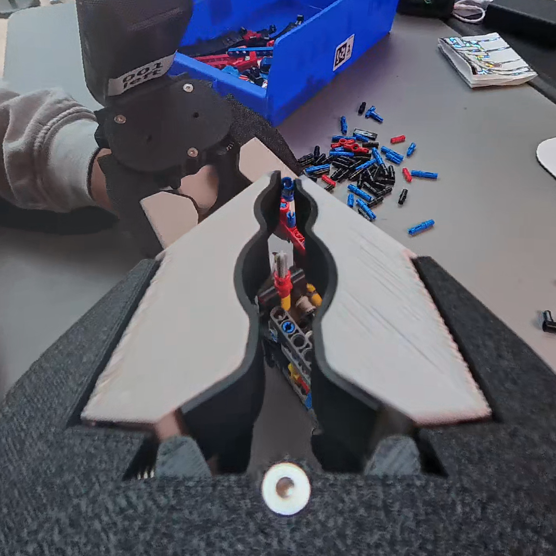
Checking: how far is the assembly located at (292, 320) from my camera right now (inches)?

about 9.7 in

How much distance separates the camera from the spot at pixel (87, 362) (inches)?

about 3.0 in

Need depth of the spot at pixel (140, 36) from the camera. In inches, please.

about 6.3 in

